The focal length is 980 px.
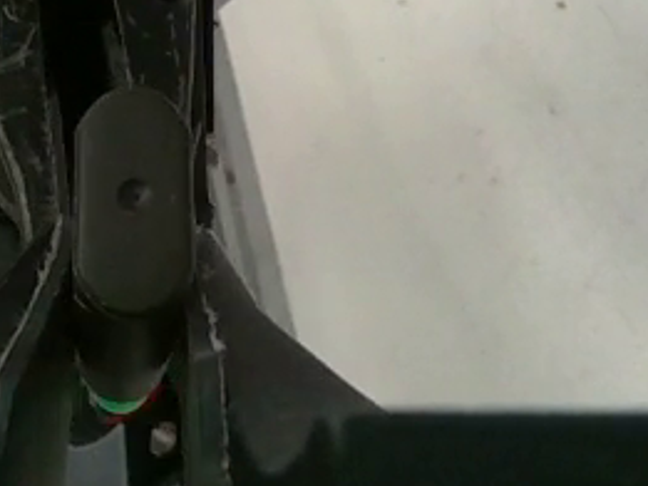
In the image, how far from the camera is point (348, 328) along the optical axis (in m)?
0.51

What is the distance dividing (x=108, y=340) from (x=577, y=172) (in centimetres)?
38.8

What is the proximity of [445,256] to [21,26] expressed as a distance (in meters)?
0.34

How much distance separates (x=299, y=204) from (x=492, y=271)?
152 mm

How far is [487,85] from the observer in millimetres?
528

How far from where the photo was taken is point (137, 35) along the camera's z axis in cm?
18.6

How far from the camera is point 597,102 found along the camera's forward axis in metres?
0.48

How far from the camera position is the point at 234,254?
0.60 meters

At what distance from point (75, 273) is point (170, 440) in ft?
1.48

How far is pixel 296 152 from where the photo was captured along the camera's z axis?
61.1cm

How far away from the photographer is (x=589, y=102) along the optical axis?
18.84 inches

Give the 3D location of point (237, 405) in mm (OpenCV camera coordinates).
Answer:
(-7, 13, 83)

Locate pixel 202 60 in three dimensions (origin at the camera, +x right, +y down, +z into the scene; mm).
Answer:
(-28, -41, 216)

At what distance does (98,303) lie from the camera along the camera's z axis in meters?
0.10

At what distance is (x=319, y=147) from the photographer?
0.60 m

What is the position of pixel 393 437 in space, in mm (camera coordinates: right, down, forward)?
(2, 7, 36)

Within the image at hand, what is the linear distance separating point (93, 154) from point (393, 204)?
441 mm

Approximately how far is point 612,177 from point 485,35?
0.435 feet
